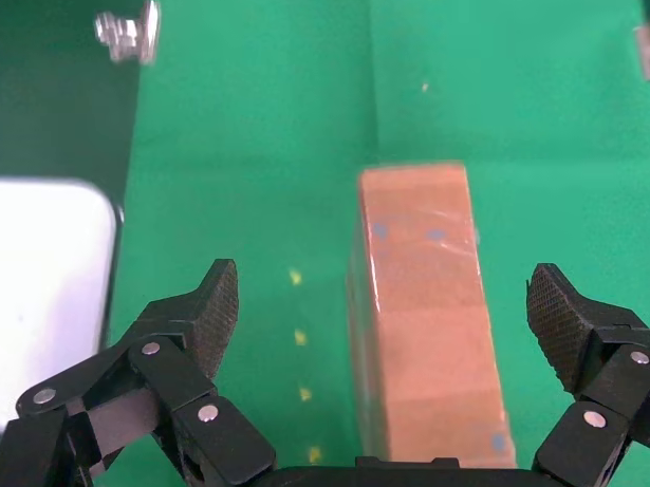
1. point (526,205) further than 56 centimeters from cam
nope
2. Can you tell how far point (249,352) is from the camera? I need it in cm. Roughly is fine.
about 41 centimeters
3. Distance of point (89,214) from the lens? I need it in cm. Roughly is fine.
about 45 centimeters
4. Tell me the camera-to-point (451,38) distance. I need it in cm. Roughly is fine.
about 49 centimeters
